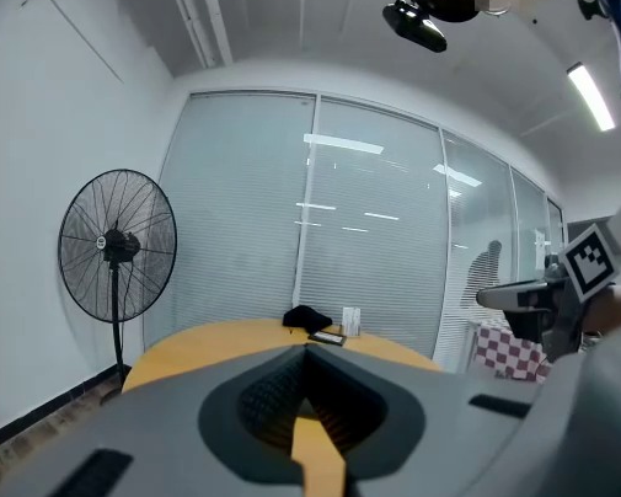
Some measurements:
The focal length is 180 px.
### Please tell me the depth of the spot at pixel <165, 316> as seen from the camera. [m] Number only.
0.967

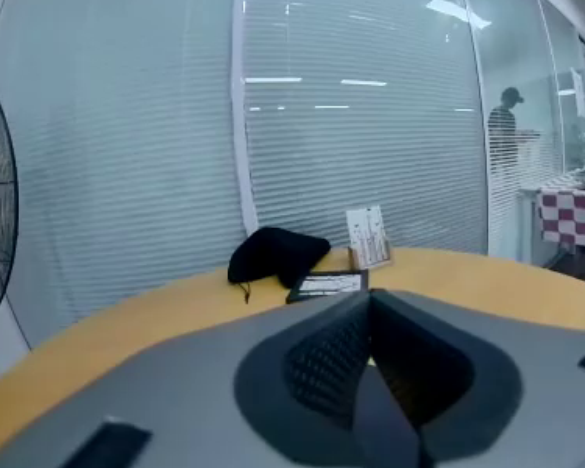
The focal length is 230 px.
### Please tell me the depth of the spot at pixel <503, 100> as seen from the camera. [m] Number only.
0.743

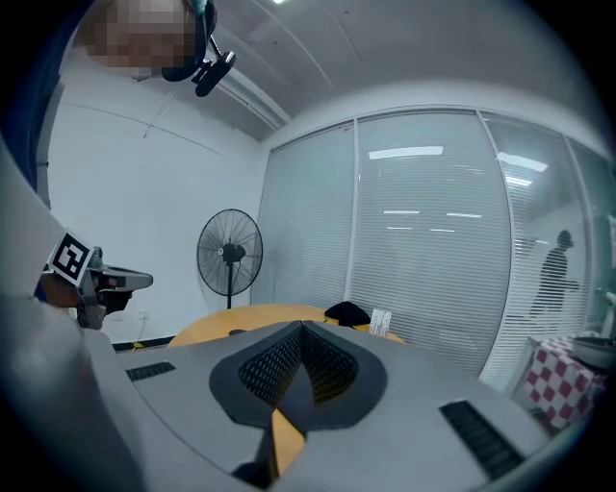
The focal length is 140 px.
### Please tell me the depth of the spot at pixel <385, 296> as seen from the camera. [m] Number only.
0.819

